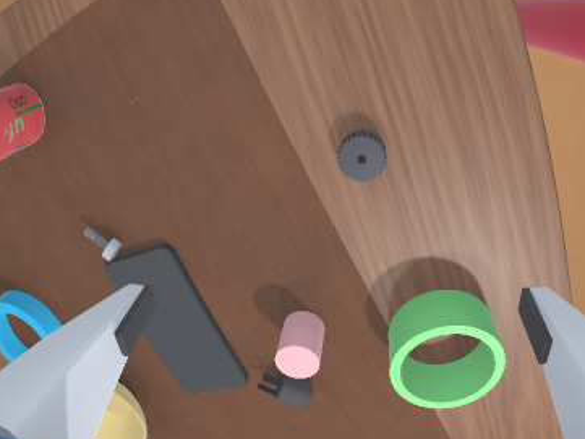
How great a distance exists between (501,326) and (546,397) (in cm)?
12.0

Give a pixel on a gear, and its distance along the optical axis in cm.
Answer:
(362, 146), 31.2 cm

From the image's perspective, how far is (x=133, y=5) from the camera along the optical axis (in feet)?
1.016

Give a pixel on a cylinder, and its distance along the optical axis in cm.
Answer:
(300,345), 35.7 cm

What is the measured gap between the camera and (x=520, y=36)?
27.7 centimetres

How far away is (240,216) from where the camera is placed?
0.368 meters

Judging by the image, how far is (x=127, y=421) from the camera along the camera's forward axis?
49.9 cm

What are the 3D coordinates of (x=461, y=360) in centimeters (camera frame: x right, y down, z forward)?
(14.7, 13.0, 39.6)

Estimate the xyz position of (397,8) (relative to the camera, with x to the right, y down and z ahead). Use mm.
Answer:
(67, -138, 284)

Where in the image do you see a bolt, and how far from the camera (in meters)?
(102, 243), 0.387 meters

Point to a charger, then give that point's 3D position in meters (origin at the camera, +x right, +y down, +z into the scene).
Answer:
[289,389], at (-0.006, 0.154, 0.412)

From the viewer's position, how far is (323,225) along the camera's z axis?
360 millimetres

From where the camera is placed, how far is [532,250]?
343 millimetres

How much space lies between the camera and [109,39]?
32.4cm

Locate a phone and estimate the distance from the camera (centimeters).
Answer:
[180,321], 41.4 centimeters

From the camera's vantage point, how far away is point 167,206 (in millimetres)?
375
